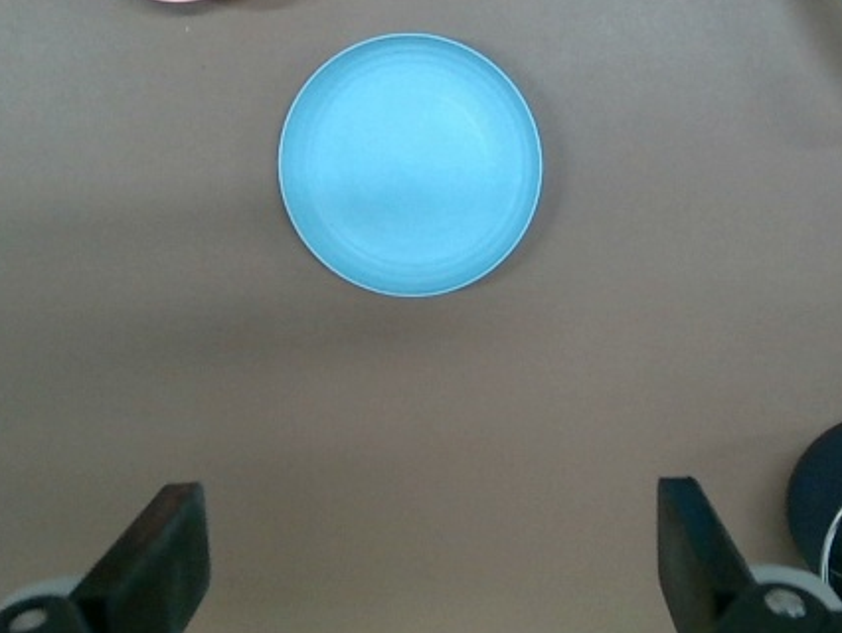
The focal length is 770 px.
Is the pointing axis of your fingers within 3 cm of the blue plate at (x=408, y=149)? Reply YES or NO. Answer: NO
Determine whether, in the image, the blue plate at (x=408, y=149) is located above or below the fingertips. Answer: above
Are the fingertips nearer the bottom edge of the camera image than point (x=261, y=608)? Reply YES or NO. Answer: NO
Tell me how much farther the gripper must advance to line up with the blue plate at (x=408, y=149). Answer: about 44.0 cm
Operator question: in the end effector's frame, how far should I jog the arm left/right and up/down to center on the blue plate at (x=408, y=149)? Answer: 4.5 cm to the left, 5.7 cm up
